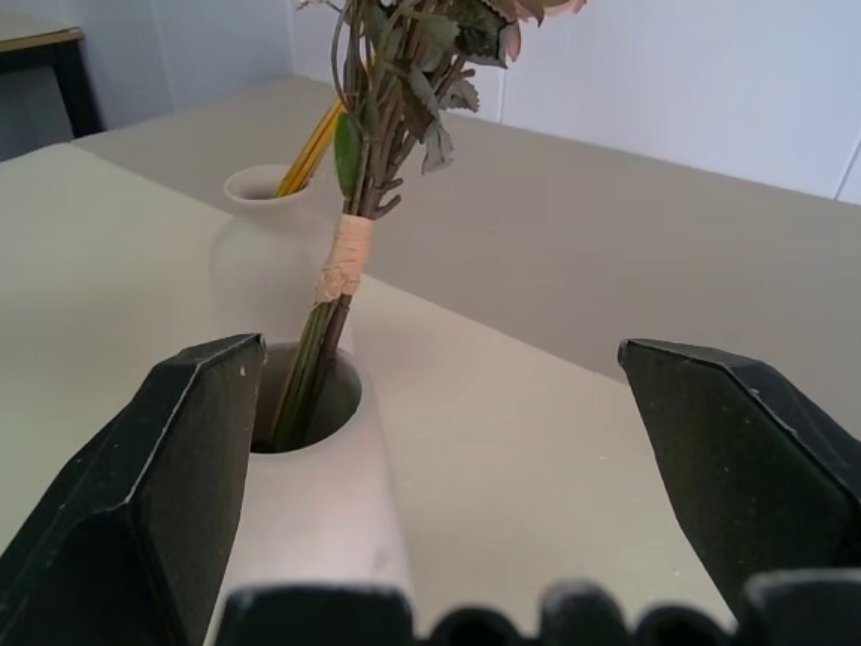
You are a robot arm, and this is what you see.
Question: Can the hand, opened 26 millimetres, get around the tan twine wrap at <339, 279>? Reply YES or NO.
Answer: YES.

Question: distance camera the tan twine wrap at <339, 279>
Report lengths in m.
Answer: Around 0.188 metres.

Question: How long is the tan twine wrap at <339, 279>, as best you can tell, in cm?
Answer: Around 2.9 centimetres.

